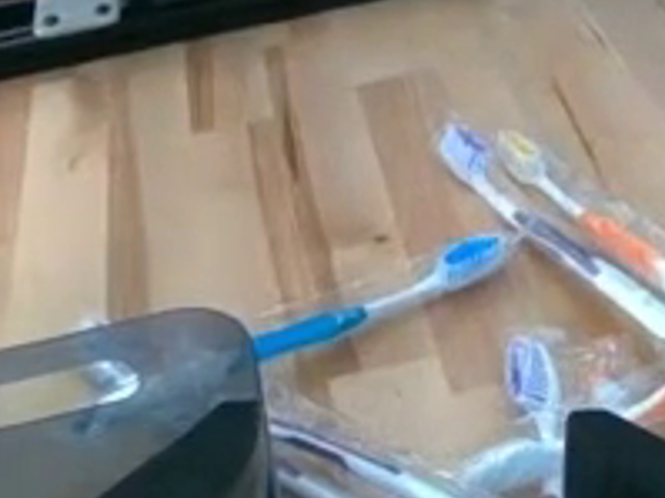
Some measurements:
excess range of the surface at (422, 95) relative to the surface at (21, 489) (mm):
170
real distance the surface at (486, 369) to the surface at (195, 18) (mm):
309
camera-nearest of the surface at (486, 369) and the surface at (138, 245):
surface at (486, 369)
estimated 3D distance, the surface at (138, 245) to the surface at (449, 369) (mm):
163
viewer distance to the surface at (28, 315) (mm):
467
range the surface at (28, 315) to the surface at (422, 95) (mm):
222
